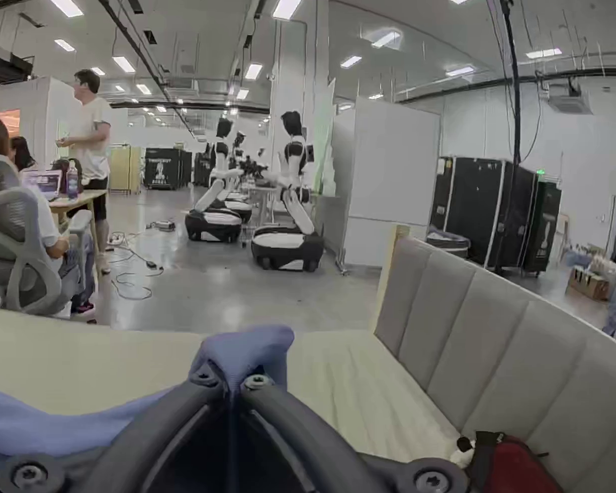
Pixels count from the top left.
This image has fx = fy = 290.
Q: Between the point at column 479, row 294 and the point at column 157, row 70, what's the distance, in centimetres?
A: About 852.5 cm.
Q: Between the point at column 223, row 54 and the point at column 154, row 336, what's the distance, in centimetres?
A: About 776.3 cm.
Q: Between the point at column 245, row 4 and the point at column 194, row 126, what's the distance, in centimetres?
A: About 341.0 cm.
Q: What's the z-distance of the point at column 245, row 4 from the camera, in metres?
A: About 4.583 m.
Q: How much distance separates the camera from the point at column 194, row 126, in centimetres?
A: About 662.3 cm.
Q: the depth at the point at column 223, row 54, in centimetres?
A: About 615.7 cm.
